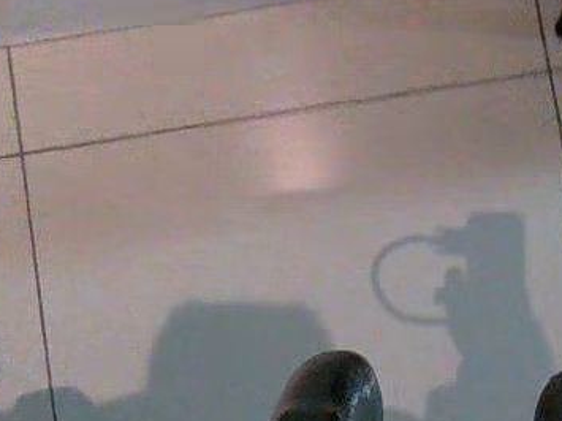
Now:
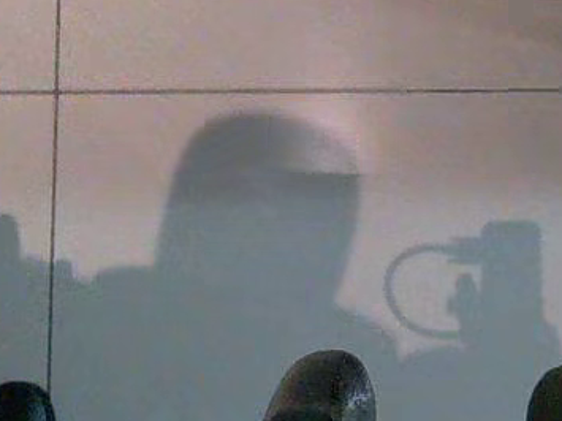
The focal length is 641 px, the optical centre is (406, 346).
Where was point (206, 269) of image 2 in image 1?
[192, 303]
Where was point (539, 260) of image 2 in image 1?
[510, 244]
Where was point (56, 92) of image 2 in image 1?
[20, 155]
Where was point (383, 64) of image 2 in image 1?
[332, 78]
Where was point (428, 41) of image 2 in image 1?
[371, 50]
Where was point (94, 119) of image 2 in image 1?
[61, 175]
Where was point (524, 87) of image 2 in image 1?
[471, 80]
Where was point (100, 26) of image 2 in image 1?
[53, 84]
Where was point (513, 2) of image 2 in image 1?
out of view
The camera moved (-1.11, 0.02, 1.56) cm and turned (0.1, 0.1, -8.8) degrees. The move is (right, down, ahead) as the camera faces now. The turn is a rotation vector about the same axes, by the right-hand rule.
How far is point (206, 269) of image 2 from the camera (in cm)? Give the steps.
In image 1: (192, 303)
Lens distortion: small
Corrected for the turn = (192, 303) rotated by (-0.1, -0.1, 8.8) degrees = (200, 272)
Shift in x = 200 − 206 = -6 px, too small to triangulate
Depth by eye ≈ 61.2 cm
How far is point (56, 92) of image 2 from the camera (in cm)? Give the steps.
In image 1: (20, 155)
Lens distortion: small
Corrected for the turn = (20, 155) rotated by (-0.1, -0.1, 8.8) degrees = (52, 99)
Shift in y = 99 − 92 = 7 px, too small to triangulate
Depth by eye ≈ 61.7 cm
